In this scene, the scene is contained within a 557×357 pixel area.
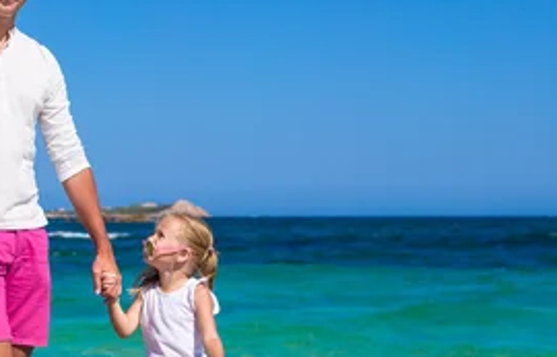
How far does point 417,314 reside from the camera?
47.1ft

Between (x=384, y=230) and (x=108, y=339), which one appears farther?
(x=384, y=230)

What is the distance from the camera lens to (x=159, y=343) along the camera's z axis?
14.5 ft

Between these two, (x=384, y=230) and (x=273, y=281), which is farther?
(x=384, y=230)

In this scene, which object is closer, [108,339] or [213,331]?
[213,331]

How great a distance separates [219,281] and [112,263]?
701 inches

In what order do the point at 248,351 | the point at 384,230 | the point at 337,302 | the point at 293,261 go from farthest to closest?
1. the point at 384,230
2. the point at 293,261
3. the point at 337,302
4. the point at 248,351

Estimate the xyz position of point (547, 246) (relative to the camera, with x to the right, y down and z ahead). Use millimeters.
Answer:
(7560, 1936, 38547)

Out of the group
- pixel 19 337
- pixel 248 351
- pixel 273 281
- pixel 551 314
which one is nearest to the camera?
pixel 19 337

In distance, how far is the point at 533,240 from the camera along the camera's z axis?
44809mm

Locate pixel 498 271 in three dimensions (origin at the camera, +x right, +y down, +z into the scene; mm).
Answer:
(4071, 1736, 25325)

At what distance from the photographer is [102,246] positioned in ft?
14.4

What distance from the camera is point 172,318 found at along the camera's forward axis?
14.6 ft

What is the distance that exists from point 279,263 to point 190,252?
25.1 meters

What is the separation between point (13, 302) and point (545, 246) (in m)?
35.4

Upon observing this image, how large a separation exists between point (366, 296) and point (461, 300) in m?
2.61

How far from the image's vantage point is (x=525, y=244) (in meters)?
40.8

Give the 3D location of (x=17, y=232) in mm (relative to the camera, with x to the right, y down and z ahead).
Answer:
(-829, 170, 4189)

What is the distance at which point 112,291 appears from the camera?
427 centimetres

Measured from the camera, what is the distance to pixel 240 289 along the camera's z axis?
1992 centimetres

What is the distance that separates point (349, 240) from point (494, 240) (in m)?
5.96

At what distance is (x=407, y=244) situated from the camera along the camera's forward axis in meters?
42.6

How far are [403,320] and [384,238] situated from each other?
36357 millimetres
